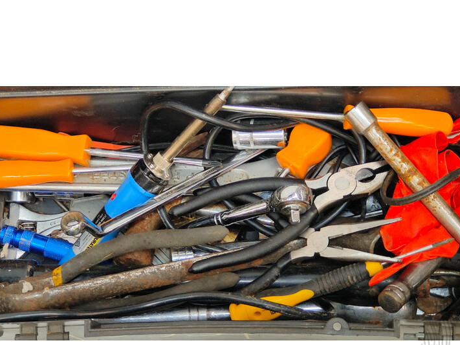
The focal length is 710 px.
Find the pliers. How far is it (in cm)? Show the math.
Pixel: (321, 202)
Edge pixels: (191, 272), (385, 163)
Size in pixels = √((385 − 191)² + (272 − 163)²) = 223 px
Real size ≈ 19.6 cm
Distance from the camera = focal length × real size ÷ size in pixels = 710 × 19.6 ÷ 223 = 62.4 cm
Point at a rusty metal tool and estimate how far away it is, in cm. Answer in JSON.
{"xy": [80, 289], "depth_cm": 60.3}
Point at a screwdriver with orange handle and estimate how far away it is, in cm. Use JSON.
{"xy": [45, 145], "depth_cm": 64.4}
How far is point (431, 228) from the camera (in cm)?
61.7
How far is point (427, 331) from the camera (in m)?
0.543
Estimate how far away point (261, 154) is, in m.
0.677
